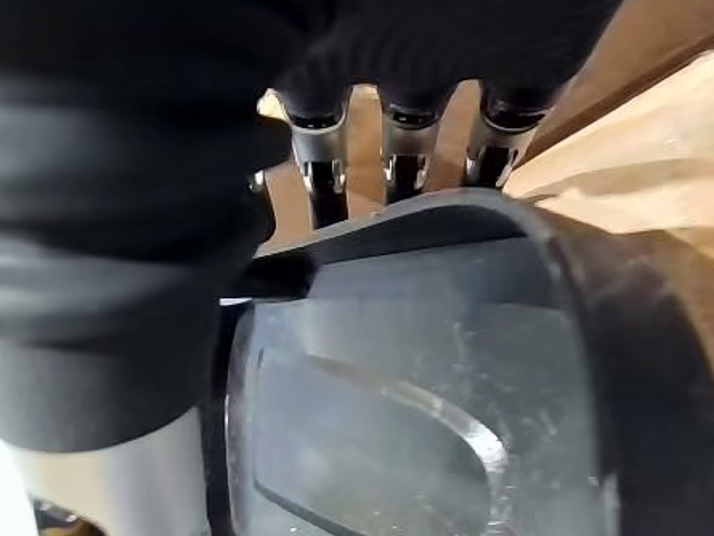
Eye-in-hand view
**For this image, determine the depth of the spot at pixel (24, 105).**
The camera is 4.5 cm from the spot at pixel (24, 105).

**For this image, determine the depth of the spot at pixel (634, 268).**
The camera is 9.1 cm from the spot at pixel (634, 268).

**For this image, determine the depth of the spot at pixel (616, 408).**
The camera is 7.0 cm from the spot at pixel (616, 408).

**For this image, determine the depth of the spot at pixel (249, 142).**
The camera is 5.9 cm from the spot at pixel (249, 142).

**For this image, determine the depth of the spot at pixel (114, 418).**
The camera is 6.4 cm from the spot at pixel (114, 418).

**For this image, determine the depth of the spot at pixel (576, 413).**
The camera is 10.3 cm from the spot at pixel (576, 413).

